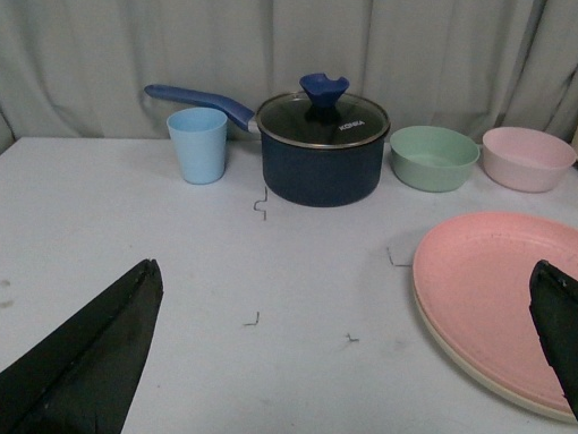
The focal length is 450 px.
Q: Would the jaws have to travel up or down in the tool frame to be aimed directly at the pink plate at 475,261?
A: down
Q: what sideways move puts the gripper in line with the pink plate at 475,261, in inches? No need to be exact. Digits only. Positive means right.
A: +7
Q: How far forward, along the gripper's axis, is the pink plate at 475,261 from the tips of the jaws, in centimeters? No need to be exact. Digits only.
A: 28
